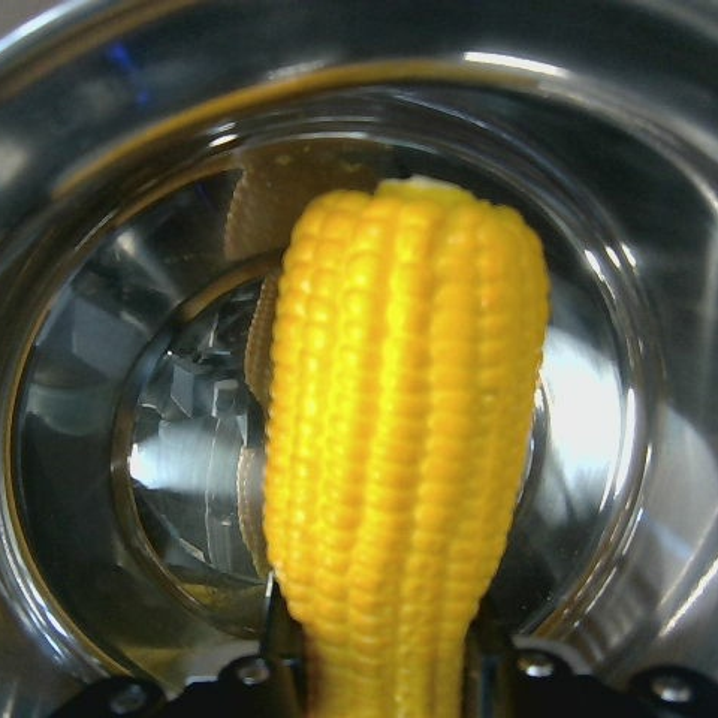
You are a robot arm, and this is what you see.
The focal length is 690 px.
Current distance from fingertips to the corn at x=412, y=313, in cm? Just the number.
8.0

